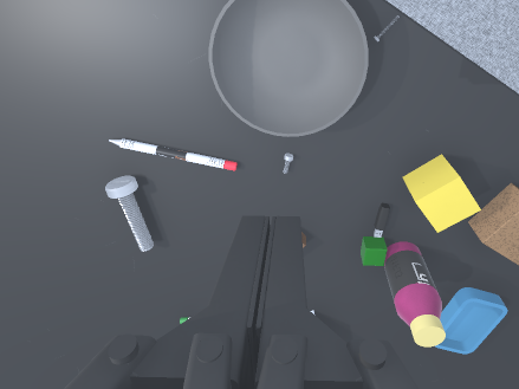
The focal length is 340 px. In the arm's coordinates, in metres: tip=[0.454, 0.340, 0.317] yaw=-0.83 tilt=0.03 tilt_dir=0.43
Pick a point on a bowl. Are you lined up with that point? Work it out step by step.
Bowl: at (289, 56)
Going straight down, the gripper lands at: (294, 67)
Offset right in the picture ≈ -0.005 m
Offset up in the picture ≈ 0.010 m
Picture right, in the arm's axes = (cos(yaw), sin(yaw)) = (cos(-0.83), sin(-0.83)) = (0.675, -0.738)
Picture up, in the arm's axes = (-sin(yaw), cos(yaw)) = (0.738, 0.675)
Move = offset right × picture right + offset up × picture up = -0.005 × (0.675, -0.738) + 0.010 × (0.738, 0.675) = (0.004, 0.010) m
New position = tip + move = (0.454, 0.340) + (0.004, 0.010) = (0.458, 0.350) m
Length of the move = √(0.004² + 0.010²) = 0.011 m
Lined up (within 0.02 m)? 0.011 < 0.02, so yes
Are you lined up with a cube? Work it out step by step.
Cube: at (440, 193)
Going straight down, the gripper lands at: (294, 67)
Offset right in the picture ≈ 0.142 m
Offset up in the picture ≈ -0.110 m
Picture right, in the arm's axes = (cos(yaw), sin(yaw)) = (cos(-0.83), sin(-0.83)) = (0.675, -0.738)
Picture up, in the arm's axes = (-sin(yaw), cos(yaw)) = (0.738, 0.675)
Move = offset right × picture right + offset up × picture up = 0.142 × (0.675, -0.738) + (-0.110) × (0.738, 0.675) = (0.015, -0.179) m
New position = tip + move = (0.454, 0.340) + (0.015, -0.179) = (0.469, 0.161) m
Length of the move = √(0.015² + (-0.179)²) = 0.180 m
Lined up (within 0.02 m)? 0.180 ≥ 0.02, so no
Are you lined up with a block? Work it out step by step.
Block: at (374, 251)
Going straight down, the gripper lands at: (294, 67)
Offset right in the picture ≈ 0.091 m
Offset up in the picture ≈ -0.205 m
Picture right, in the arm's axes = (cos(yaw), sin(yaw)) = (cos(-0.83), sin(-0.83)) = (0.675, -0.738)
Picture up, in the arm's axes = (-sin(yaw), cos(yaw)) = (0.738, 0.675)
Move = offset right × picture right + offset up × picture up = 0.091 × (0.675, -0.738) + (-0.205) × (0.738, 0.675) = (-0.090, -0.206) m
New position = tip + move = (0.454, 0.340) + (-0.090, -0.206) = (0.364, 0.134) m
Length of the move = √((-0.090)² + (-0.206)²) = 0.225 m
Lined up (within 0.02 m)? 0.225 ≥ 0.02, so no
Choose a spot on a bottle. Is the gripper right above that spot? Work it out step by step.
Bottle: at (414, 293)
Going straight down, the gripper lands at: (294, 67)
Offset right in the picture ≈ 0.123 m
Offset up in the picture ≈ -0.214 m
Picture right, in the arm's axes = (cos(yaw), sin(yaw)) = (cos(-0.83), sin(-0.83)) = (0.675, -0.738)
Picture up, in the arm's axes = (-sin(yaw), cos(yaw)) = (0.738, 0.675)
Move = offset right × picture right + offset up × picture up = 0.123 × (0.675, -0.738) + (-0.214) × (0.738, 0.675) = (-0.075, -0.235) m
New position = tip + move = (0.454, 0.340) + (-0.075, -0.235) = (0.379, 0.105) m
Length of the move = √((-0.075)² + (-0.235)²) = 0.247 m
Lined up (within 0.02 m)? 0.247 ≥ 0.02, so no
